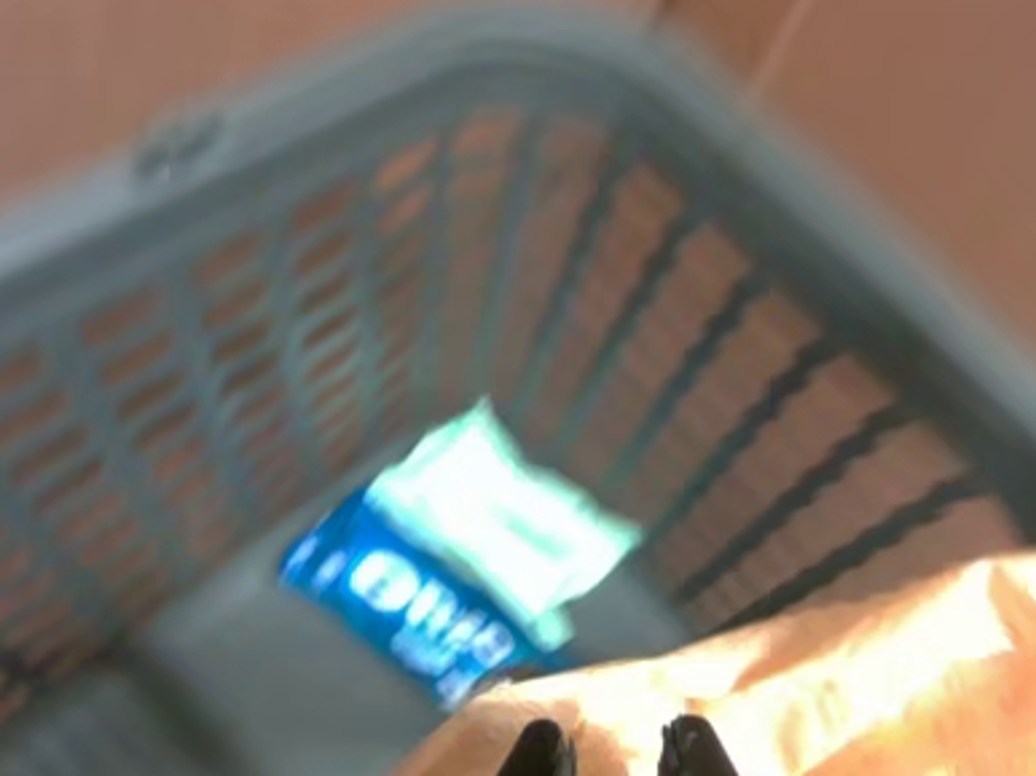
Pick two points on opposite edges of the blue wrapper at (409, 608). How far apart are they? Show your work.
Physical span ≈ 11.7 cm
Edges: (314, 530), (493, 676)
Span in the image = sqrt((493 - 314)^2 + (676 - 530)^2) = 231 px
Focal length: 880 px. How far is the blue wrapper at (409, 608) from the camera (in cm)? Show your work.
Depth = focal length * physical span / span in the image = 880 * 11.7 / 231 = 44.6 cm
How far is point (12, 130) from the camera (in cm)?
30.8
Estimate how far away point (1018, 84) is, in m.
0.47
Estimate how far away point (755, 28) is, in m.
0.56
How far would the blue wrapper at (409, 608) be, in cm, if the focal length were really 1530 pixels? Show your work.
Depth = focal length * physical span / span in the image = 1530 * 11.7 / 231 = 77.5 cm
